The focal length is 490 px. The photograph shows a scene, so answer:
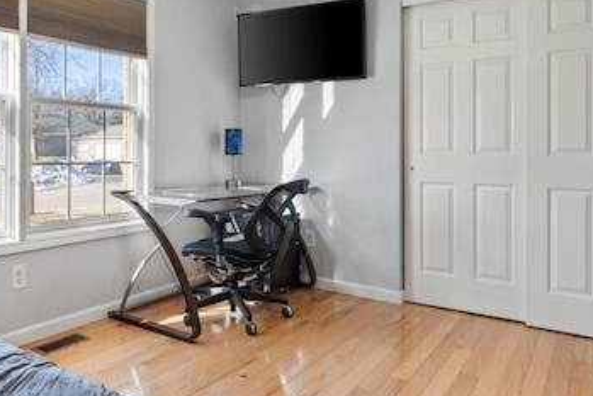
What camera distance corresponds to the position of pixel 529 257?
3303 mm

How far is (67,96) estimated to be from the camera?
2.79m

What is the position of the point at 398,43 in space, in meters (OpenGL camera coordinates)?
(0.69, 1.09, -3.51)

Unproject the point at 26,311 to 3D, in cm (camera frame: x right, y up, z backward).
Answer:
(-148, -62, -258)

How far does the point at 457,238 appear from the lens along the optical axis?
353 cm

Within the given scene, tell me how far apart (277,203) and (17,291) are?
1.56 metres

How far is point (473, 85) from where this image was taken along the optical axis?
3.38 m

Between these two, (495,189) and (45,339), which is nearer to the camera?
(45,339)

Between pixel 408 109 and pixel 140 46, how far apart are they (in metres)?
1.92

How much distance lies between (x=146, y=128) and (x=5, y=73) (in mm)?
1020

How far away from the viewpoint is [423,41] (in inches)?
137

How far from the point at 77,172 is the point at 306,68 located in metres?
1.84

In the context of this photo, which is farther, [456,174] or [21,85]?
[456,174]

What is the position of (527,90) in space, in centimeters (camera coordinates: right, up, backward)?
(137, 67, -319)

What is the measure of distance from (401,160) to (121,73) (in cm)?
205

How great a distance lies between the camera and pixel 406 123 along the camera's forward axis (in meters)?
3.61

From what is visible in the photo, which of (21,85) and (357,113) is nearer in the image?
(21,85)

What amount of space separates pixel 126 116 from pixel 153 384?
1.77m

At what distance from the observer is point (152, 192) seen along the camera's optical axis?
314 cm

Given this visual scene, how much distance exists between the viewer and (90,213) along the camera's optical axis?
303 cm

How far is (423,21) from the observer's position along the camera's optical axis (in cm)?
348
